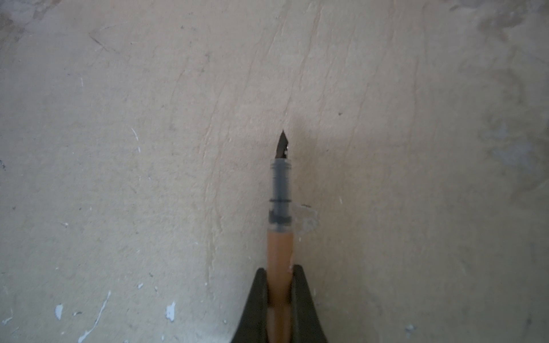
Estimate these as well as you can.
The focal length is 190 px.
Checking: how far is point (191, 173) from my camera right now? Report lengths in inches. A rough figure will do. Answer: That's 5 in.
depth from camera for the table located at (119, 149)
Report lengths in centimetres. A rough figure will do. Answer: About 13 cm.
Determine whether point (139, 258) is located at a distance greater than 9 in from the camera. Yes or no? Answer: no
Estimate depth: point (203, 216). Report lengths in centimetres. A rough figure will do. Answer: 11 cm from the camera.
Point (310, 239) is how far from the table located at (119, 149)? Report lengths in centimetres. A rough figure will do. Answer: I'd say 13 cm.
